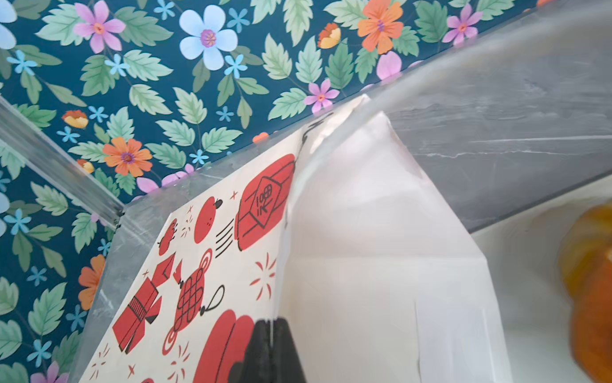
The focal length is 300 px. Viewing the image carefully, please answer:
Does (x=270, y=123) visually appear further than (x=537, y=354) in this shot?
Yes

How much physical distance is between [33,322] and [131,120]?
0.318 meters

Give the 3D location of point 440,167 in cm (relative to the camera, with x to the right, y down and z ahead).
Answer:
(15.2, -2.8, 36.2)

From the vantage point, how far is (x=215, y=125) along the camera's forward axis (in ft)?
1.691

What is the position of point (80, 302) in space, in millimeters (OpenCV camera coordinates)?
(-385, 177, 482)

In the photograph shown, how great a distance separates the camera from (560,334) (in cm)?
23.9

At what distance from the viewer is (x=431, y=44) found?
0.499 metres

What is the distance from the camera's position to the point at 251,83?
48.1cm

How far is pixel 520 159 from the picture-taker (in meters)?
0.333

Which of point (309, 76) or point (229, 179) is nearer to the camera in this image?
point (229, 179)

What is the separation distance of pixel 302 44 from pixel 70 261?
52.2 cm

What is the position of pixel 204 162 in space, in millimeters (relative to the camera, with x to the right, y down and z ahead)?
(-202, -53, 561)

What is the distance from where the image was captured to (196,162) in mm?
558

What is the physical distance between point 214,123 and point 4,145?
1.111ft

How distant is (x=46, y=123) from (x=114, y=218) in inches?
8.28

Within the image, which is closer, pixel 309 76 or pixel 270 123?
pixel 309 76

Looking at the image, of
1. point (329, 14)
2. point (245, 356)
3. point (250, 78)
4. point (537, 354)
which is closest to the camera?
point (245, 356)

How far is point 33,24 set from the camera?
1.178ft

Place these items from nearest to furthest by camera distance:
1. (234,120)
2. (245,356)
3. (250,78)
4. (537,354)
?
1. (245,356)
2. (537,354)
3. (250,78)
4. (234,120)

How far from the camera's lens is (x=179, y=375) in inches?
4.65

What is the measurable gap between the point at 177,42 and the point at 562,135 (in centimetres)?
48.9

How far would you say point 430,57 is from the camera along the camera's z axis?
1.678ft

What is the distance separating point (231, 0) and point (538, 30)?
1.414 feet
